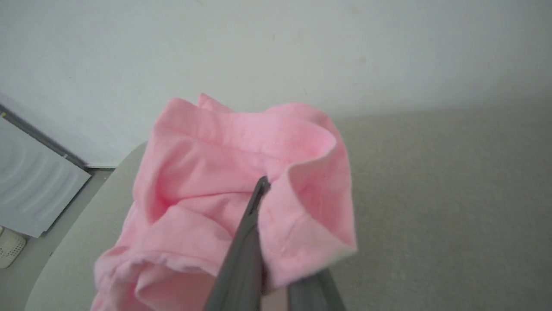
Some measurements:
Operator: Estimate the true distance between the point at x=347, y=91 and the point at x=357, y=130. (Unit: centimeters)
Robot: The real-world distance between the point at x=347, y=91 and the point at x=357, y=130 is approximately 18.7cm.
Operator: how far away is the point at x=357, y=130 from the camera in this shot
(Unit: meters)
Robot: In camera coordinates, the point at x=357, y=130 has a depth of 0.295m.
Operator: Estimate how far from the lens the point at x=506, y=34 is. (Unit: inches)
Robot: Measured from the camera, the point at x=506, y=34 is 11.4in away.
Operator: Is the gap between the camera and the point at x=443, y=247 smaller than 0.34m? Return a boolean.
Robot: true
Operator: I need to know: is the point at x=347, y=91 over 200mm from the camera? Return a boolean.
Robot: true
